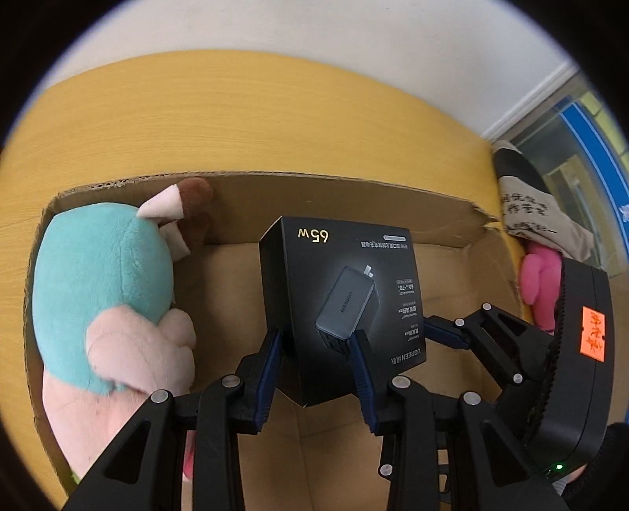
<question>What's the depth of the black rectangular charger box in this frame? If it isn't there, say 'missing'.</question>
<answer>around 11.7 cm</answer>
<question>Need depth of the surface at (244, 275) from the camera.</question>
<answer>around 17.7 cm</answer>
